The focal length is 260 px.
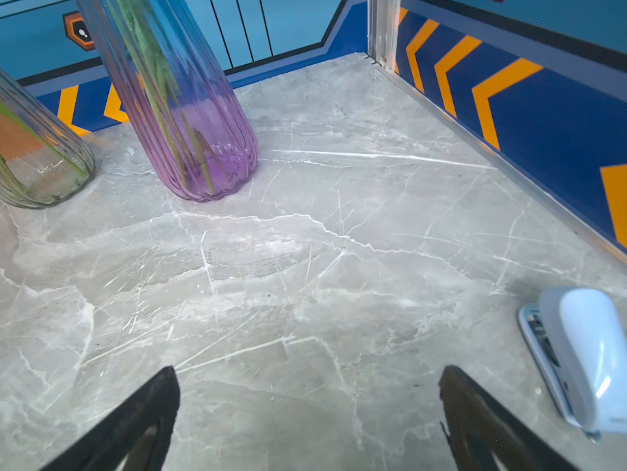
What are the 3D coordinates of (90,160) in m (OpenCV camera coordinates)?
(-0.292, -0.092, 0.339)

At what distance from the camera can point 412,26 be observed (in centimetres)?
40.7

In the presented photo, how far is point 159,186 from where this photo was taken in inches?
12.42

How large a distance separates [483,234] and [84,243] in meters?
0.379

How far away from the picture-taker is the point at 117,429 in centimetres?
6.8

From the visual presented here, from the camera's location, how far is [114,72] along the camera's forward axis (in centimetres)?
20.5

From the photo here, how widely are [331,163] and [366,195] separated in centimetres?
6.1

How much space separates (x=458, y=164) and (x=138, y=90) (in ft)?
0.963

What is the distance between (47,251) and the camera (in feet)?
0.900

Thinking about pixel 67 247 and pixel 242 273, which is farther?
pixel 67 247

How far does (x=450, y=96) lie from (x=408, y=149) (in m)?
0.157

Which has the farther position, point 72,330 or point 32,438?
point 72,330

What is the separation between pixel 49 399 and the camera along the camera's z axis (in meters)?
0.182

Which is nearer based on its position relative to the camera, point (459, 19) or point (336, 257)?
point (336, 257)

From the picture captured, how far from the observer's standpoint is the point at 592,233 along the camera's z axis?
0.799ft

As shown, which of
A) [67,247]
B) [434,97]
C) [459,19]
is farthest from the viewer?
[434,97]

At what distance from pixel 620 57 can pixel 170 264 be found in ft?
1.265

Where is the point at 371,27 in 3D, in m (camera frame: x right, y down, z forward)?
(0.103, -0.349, 0.469)

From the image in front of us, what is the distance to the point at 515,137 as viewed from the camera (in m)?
0.295

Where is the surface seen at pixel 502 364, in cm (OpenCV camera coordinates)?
(11.0, 7.0, 15.7)

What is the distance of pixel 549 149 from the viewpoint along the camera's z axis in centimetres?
26.3

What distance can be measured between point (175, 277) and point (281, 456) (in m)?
0.154

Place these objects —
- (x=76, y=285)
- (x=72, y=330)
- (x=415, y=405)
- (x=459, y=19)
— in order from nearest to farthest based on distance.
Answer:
1. (x=415, y=405)
2. (x=72, y=330)
3. (x=76, y=285)
4. (x=459, y=19)
